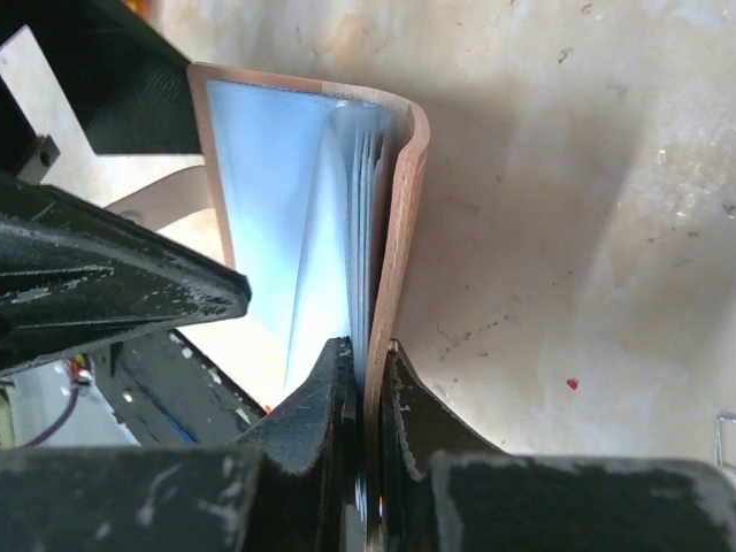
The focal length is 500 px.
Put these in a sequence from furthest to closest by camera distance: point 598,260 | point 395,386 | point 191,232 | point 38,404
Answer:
point 38,404 → point 191,232 → point 598,260 → point 395,386

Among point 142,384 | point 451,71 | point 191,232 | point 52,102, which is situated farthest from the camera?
point 52,102

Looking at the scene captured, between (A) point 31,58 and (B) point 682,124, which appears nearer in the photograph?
(B) point 682,124

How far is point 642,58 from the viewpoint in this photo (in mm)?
114

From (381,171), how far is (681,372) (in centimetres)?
8.8

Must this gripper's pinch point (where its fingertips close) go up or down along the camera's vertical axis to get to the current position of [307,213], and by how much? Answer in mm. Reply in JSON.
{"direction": "up", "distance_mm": 42}

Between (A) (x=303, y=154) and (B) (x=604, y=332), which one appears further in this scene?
(A) (x=303, y=154)

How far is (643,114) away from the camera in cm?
11.6

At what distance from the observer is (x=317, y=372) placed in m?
0.11

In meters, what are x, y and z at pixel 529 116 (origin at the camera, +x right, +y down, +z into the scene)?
(0.045, -0.044, 0.136)

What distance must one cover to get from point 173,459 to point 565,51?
133 millimetres

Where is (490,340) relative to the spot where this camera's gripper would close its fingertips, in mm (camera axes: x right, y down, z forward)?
(39, -1, 8)

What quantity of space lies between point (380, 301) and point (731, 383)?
0.278 ft

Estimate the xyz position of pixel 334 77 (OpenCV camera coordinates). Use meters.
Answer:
(-0.012, -0.073, 0.185)

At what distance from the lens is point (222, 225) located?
8.11 inches

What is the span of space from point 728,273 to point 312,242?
11.1cm

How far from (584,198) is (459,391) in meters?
0.08

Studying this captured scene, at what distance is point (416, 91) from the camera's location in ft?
0.53

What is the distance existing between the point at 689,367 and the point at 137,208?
19.6 centimetres

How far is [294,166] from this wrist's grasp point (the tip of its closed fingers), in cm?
6.5

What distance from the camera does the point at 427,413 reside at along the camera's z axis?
89 millimetres

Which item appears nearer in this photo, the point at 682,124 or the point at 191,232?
the point at 682,124

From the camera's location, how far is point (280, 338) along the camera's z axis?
0.21 metres

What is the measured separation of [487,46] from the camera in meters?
0.14

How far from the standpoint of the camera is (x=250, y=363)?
262mm

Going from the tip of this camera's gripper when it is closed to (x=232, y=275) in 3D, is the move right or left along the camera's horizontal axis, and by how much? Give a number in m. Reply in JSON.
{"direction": "left", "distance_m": 0.039}

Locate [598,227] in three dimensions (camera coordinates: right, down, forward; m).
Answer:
(0.060, -0.013, 0.128)
